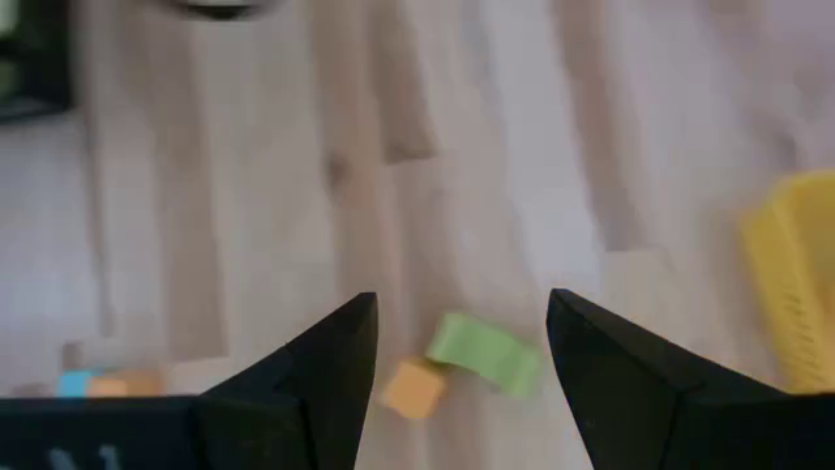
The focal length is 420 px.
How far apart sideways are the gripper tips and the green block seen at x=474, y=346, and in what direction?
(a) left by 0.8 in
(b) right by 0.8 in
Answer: (b)
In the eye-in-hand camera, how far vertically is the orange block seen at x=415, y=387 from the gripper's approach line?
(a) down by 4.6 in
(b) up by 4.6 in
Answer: (a)
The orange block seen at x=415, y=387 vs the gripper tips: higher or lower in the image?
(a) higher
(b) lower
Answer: (b)
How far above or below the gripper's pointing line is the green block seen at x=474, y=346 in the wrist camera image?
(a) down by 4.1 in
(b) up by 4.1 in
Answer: (a)
